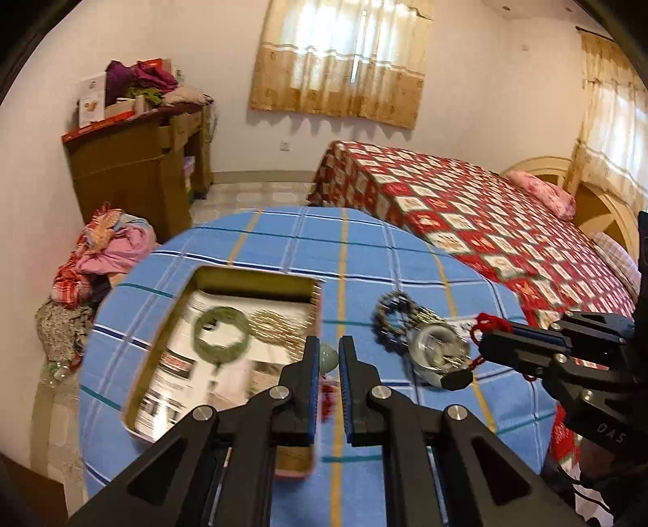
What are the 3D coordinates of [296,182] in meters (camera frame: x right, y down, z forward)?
(-0.292, -0.917, 2.217)

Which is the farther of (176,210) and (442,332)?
(176,210)

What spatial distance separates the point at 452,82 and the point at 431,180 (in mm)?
1892

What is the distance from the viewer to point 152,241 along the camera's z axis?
0.93 m

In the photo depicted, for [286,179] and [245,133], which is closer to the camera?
[245,133]

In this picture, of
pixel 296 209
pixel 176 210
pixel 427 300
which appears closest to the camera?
pixel 427 300

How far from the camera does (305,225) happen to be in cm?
42.6

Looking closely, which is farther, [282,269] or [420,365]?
[282,269]

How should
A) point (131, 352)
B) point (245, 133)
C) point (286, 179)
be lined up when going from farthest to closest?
point (286, 179) > point (245, 133) > point (131, 352)

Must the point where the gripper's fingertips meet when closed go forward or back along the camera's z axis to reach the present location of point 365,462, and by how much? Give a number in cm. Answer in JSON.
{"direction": "forward", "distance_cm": 3.7}

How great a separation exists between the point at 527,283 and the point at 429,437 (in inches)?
20.47

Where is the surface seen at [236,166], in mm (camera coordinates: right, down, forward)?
(-824, -1028, 1987)

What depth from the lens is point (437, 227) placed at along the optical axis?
21.61 inches

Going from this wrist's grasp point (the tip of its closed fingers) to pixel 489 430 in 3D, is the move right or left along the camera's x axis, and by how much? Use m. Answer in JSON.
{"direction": "right", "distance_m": 0.050}

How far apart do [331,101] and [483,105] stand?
5.584 ft

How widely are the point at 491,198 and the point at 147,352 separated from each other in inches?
49.09

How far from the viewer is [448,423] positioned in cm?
6.1

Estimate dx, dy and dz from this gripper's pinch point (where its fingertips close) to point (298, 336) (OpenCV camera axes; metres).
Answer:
(-0.031, 0.025, 0.130)

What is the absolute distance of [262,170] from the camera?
2.07 meters

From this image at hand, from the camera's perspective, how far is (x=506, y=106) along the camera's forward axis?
158.7 cm

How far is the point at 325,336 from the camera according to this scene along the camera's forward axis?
0.27m

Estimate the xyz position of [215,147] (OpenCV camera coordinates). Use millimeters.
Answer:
(-983, -1160, 1808)

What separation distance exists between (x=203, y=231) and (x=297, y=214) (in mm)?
173

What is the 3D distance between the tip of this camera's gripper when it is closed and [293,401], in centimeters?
5.5

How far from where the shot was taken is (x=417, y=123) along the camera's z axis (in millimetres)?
1962

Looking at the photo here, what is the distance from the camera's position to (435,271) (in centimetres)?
36.6

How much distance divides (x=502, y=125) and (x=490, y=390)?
110.53 inches
